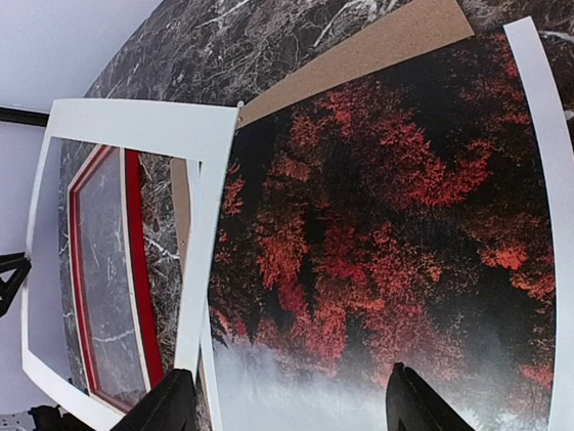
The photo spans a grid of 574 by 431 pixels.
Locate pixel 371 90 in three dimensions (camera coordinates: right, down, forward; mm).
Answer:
(51, -75, 199)

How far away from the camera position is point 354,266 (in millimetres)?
205

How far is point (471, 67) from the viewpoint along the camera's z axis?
0.514 ft

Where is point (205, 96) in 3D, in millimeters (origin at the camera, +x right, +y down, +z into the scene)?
(-81, -117, 327)

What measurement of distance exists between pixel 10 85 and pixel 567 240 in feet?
3.20

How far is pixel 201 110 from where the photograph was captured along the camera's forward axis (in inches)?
11.60

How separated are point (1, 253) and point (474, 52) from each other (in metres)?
1.00

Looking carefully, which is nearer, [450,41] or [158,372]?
[450,41]

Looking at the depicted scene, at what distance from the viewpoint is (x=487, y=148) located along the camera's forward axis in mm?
152

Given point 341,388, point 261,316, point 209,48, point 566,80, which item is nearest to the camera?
point 566,80

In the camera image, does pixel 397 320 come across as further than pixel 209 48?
No

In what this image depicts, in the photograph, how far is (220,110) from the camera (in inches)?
11.32

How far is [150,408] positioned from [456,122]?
0.18 meters

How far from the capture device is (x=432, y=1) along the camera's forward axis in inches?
6.71

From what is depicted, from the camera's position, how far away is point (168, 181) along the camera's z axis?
36.7cm

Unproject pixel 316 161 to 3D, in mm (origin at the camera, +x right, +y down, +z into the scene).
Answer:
(19, -35, 227)

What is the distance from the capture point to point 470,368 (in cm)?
15.3

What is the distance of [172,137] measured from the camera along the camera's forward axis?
0.30 metres

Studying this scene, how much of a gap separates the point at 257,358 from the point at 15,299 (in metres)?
0.82

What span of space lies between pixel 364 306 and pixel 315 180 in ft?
0.28

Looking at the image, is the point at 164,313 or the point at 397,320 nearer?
the point at 397,320

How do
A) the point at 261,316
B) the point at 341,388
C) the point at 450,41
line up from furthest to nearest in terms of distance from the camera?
1. the point at 261,316
2. the point at 341,388
3. the point at 450,41

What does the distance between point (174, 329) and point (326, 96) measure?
11.09 inches
